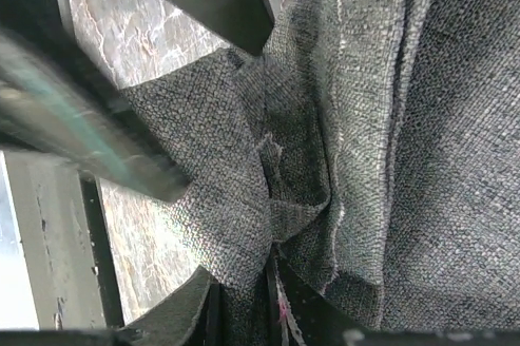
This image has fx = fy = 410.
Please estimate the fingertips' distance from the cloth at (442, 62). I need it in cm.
8.7
